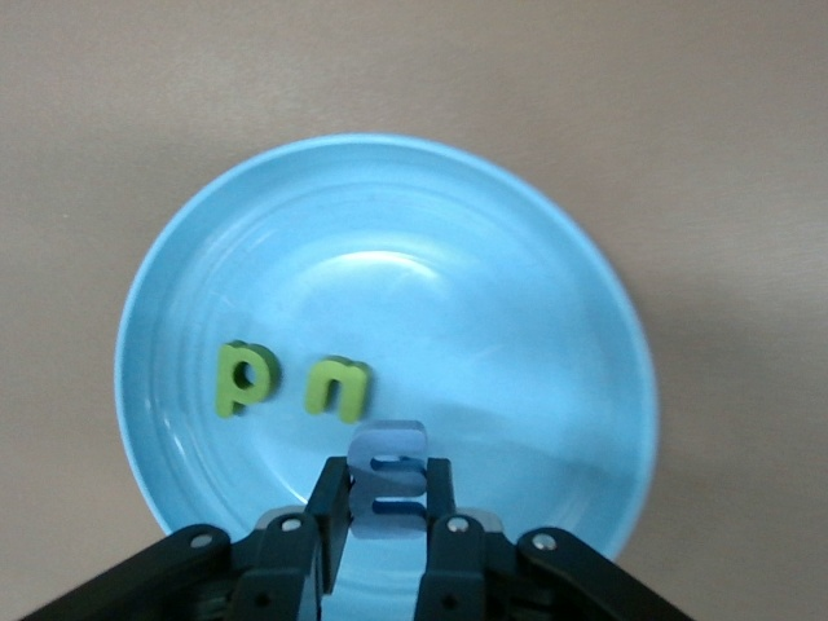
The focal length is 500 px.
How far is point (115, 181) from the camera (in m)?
0.21
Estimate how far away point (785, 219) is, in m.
0.17
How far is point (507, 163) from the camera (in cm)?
18.3
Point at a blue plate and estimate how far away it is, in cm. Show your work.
Pixel: (397, 255)
Edge pixels: (121, 328), (647, 352)
Span in the image = √((647 - 121)² + (352 - 328)²) = 527 px
Physical span ≈ 18.8 cm
Depth = focal length × physical span / span in the image = 500 × 18.8 / 527 = 17.8 cm
